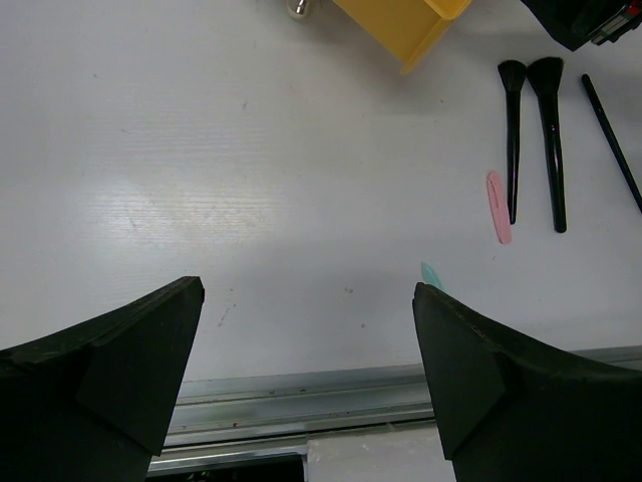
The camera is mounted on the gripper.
How much further from the lens than the point at (87,382) is the point at (27,39) (centimeters)? Leave out the unit. 28.0
Tell me which of the point at (506,333) and the point at (578,71) is more distant from the lens. point at (578,71)
Who is nearer to the camera, the point at (228,162) or the point at (610,117)? point at (228,162)
